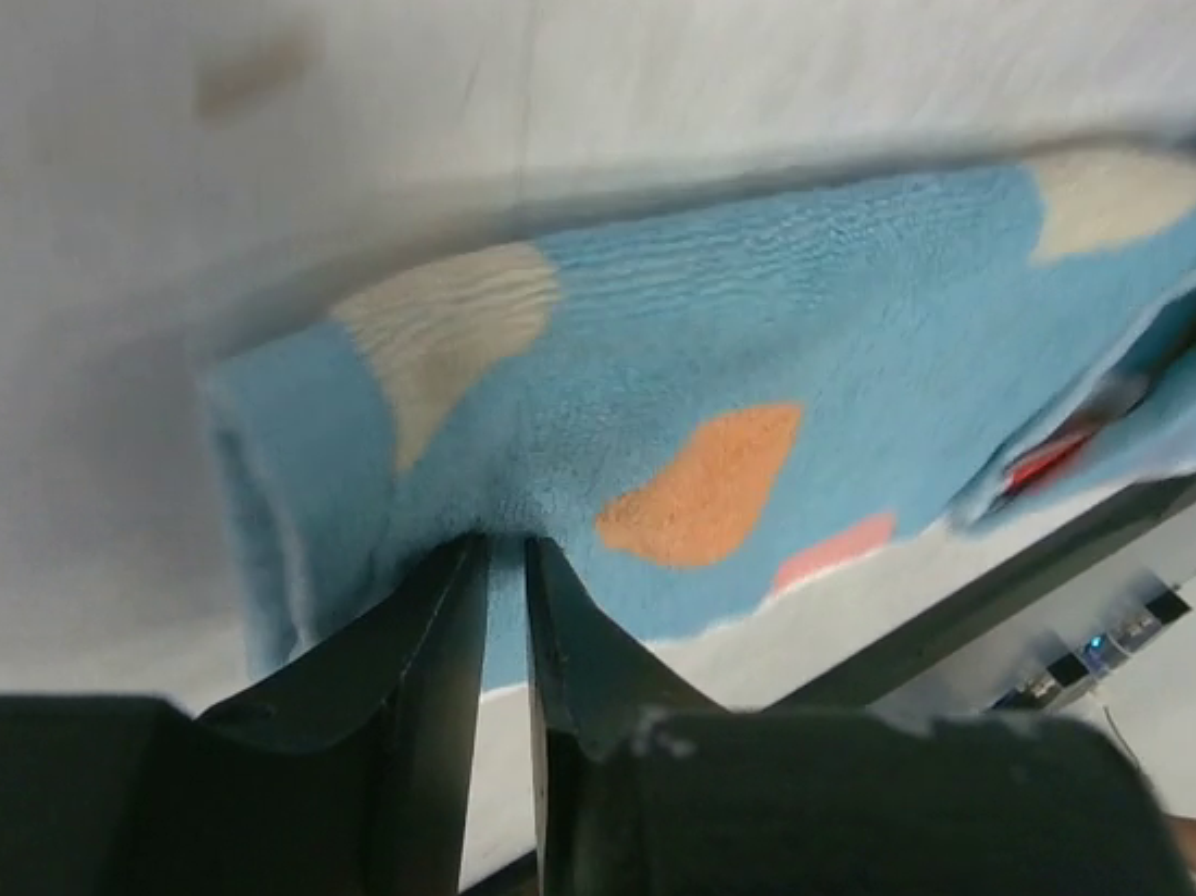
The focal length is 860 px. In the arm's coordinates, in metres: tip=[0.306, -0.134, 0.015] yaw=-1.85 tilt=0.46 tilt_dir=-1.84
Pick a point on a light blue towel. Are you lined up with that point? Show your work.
Light blue towel: pixel (709, 368)
Where the gripper would land: (499, 548)
Gap right in the image ≈ 0.038 m
Gap up in the image ≈ 0.028 m
Image right, in the arm's axes = (cos(yaw), sin(yaw)) = (cos(-1.85), sin(-1.85)) = (-0.276, -0.961)
Image up, in the arm's axes = (-sin(yaw), cos(yaw)) = (0.961, -0.276)
Move = gap right × image right + gap up × image up = 0.038 × (-0.276, -0.961) + 0.028 × (0.961, -0.276) = (0.016, -0.044) m
Target = tip + move = (0.306, -0.134) + (0.016, -0.044) = (0.322, -0.178) m
Distance to move = √(0.016² + (-0.044)²) = 0.047 m
Lined up (within 0.02 m)? 0.047 ≥ 0.02, so no
